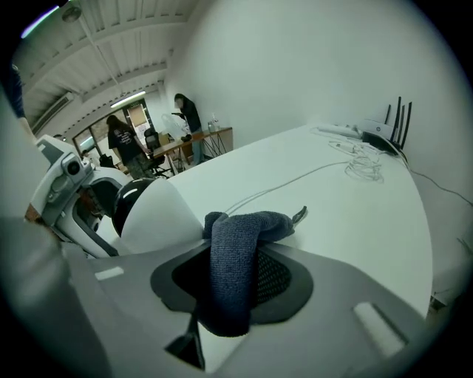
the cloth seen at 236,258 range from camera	7.2cm
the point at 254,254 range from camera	7.7cm
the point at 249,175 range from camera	26.2cm
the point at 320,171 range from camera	21.8cm
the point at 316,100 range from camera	52.9cm
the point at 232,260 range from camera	7.2cm
